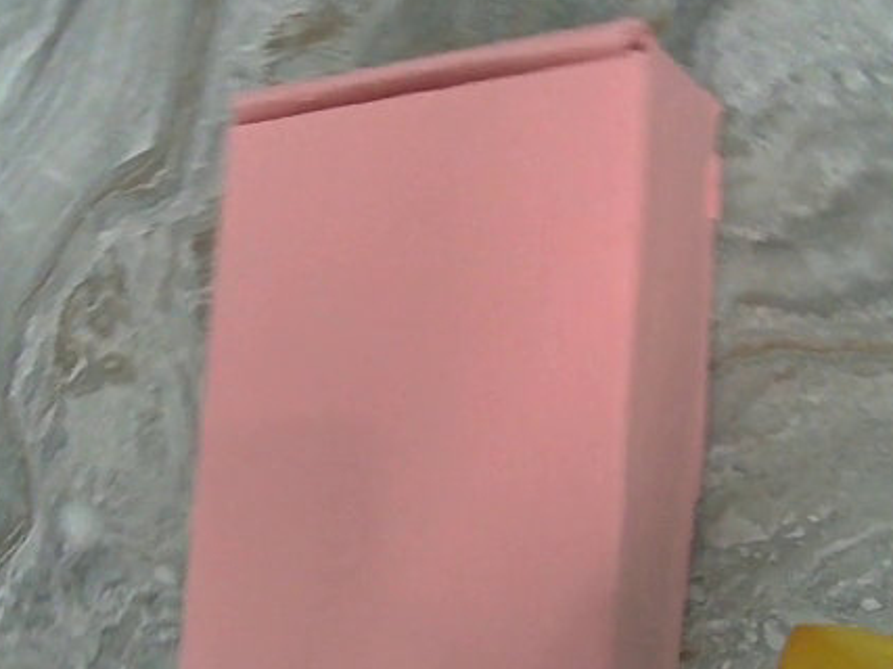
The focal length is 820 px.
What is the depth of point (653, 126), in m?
0.14
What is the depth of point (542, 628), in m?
0.14
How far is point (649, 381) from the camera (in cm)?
14.4
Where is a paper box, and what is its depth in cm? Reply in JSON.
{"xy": [454, 431], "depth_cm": 15.4}
